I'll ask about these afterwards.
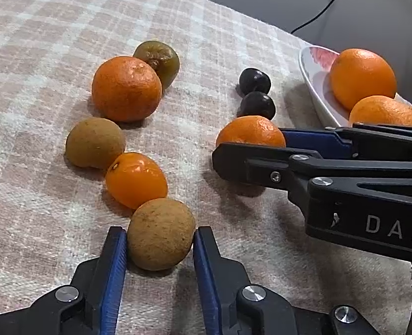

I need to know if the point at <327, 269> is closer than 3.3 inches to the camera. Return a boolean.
false

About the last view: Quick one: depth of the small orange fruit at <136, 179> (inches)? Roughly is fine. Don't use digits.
five inches

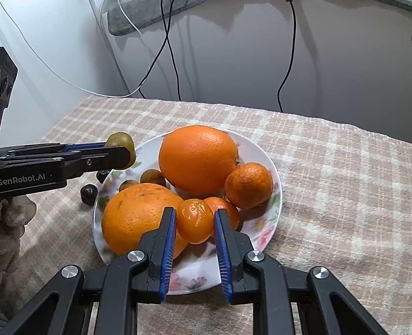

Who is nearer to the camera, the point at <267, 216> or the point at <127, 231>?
the point at <127, 231>

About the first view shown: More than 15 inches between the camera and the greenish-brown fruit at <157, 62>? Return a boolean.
false

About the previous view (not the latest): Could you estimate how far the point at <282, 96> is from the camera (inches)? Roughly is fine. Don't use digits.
ten inches

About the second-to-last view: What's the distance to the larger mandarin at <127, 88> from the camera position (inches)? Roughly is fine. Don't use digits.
six inches

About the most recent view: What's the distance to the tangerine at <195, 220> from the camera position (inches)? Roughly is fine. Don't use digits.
five inches

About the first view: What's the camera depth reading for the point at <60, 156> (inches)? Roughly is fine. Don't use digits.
five inches

